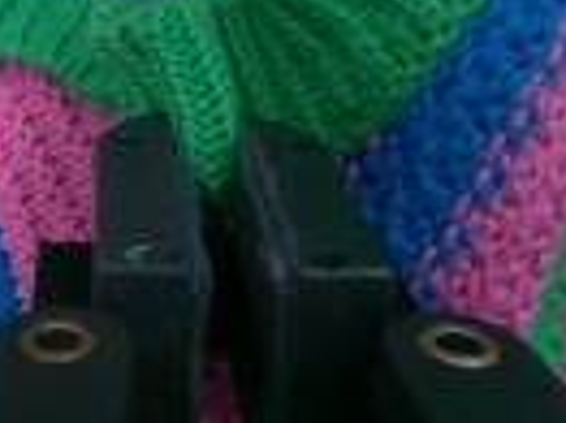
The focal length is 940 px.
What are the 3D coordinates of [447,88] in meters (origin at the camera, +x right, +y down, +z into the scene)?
(0.014, -0.011, 0.089)

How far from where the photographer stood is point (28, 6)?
0.384ft

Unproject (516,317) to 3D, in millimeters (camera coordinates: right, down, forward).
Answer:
(21, 9, 93)

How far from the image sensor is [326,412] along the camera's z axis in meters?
0.08

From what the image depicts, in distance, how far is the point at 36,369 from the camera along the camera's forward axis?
2.53 inches

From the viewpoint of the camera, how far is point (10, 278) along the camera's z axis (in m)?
0.11

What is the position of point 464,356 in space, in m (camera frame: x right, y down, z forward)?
(0.012, 0.010, 0.071)

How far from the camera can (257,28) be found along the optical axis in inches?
3.82

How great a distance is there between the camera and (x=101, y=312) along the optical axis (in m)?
0.07

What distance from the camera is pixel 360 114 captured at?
0.304 feet

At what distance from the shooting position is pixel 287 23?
9.4 cm

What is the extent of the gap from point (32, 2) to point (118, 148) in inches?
1.40

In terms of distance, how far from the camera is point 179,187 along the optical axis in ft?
0.28

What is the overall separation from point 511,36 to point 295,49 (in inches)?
0.80
